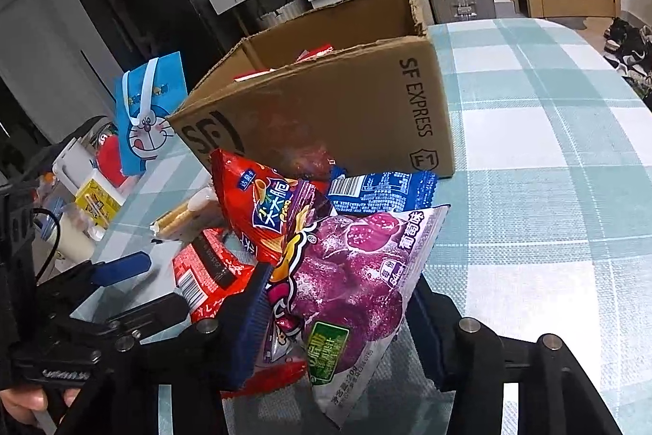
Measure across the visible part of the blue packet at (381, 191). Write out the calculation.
Real span ≈ 6.3 cm
Edges: (328, 189), (433, 194)
Span in pixels = √((433 - 328)² + (194 - 189)²) = 105 px
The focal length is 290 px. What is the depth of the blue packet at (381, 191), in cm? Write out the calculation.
Distance = focal length × real span / span in pixels = 290 × 6.3 / 105 = 17.4 cm
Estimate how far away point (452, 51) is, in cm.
30.6
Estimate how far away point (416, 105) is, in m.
0.150
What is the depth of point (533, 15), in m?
1.315
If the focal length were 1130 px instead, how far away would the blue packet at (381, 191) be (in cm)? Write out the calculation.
Distance = focal length × real span / span in pixels = 1130 × 6.3 / 105 = 67.8 cm
